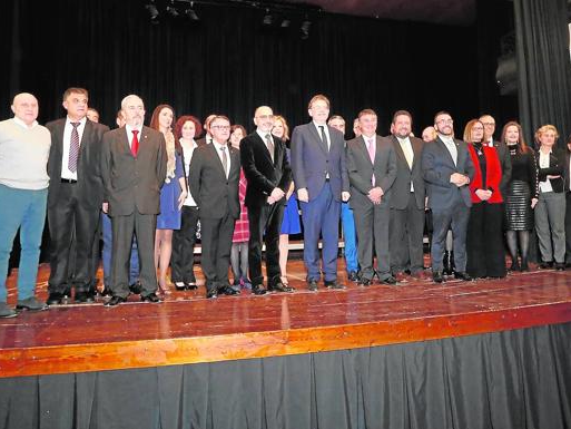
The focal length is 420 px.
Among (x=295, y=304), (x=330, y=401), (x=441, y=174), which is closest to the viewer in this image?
(x=330, y=401)

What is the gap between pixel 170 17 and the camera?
8.05 m

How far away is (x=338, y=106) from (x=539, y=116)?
472 cm

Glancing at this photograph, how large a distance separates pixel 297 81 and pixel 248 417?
27.7 ft

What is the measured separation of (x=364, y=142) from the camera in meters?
3.75

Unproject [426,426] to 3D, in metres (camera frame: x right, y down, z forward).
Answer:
(0.78, 1.17, 2.33)

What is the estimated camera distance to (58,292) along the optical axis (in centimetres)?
298

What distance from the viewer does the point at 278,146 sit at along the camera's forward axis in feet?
11.2

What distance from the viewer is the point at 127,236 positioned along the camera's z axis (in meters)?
2.93

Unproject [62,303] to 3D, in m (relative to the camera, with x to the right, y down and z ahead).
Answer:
(-1.61, 0.64, 2.96)

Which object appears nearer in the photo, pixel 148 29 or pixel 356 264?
pixel 356 264

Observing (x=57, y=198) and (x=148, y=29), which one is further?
(x=148, y=29)

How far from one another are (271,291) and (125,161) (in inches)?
58.6

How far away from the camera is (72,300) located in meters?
3.10

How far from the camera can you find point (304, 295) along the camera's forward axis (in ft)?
10.2

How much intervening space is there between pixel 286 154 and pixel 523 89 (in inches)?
175

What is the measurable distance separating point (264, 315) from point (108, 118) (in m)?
7.03

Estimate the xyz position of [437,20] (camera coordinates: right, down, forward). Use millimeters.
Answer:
(3723, -4740, 10324)

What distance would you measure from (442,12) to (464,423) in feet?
32.4

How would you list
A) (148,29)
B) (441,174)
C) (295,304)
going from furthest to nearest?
(148,29) → (441,174) → (295,304)

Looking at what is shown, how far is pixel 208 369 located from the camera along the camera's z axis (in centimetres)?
210

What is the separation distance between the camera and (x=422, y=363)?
2.40 m

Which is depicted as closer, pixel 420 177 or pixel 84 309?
pixel 84 309
